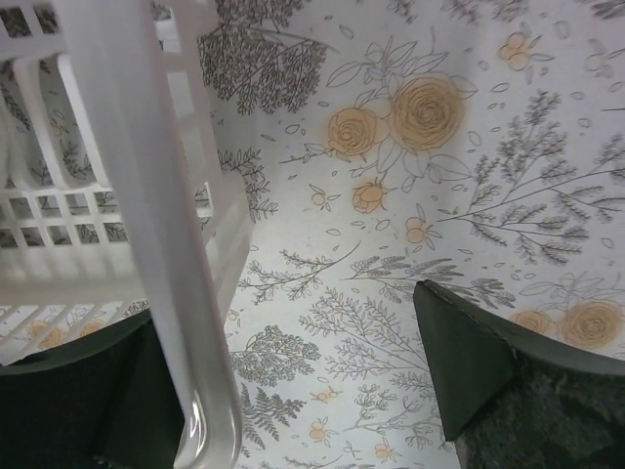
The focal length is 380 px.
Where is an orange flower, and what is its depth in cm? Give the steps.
Position in the image: (515, 51)
Edges: (507, 41), (527, 62)
Size in the image = √((527 - 507)² + (62 - 41)²) = 29 px
Physical size ≈ 1.5 cm
Distance = focal length · physical size / size in the image = 380 · 1.5 / 29 = 19.7 cm
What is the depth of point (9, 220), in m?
0.245
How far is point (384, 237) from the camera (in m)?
0.241
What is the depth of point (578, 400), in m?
0.067
